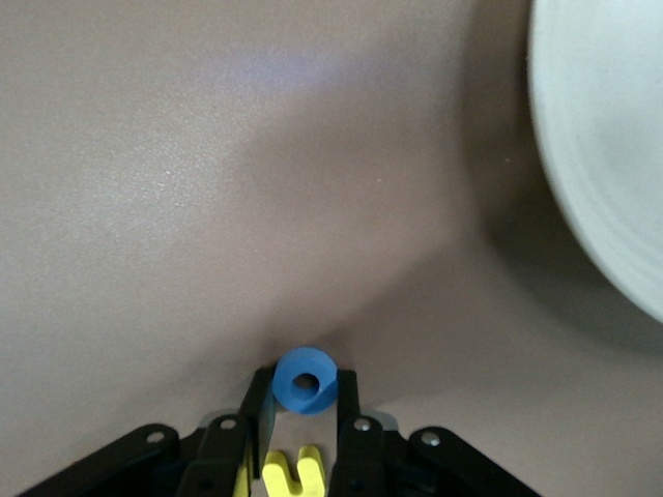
[INFO] distance from camera to the spot at (454, 90) (metres): 0.132
[INFO] depth at the spot at (205, 117) (metres): 0.135
[INFO] the spot at (638, 65) camera distance (metres): 0.126
[INFO] Distance (the spot at (638, 65), the spot at (205, 117)) (metres): 0.140
[INFO] camera-nearest of the spot at (530, 121) and the spot at (490, 349): spot at (530, 121)
[INFO] the spot at (105, 76) camera distance (metres): 0.132
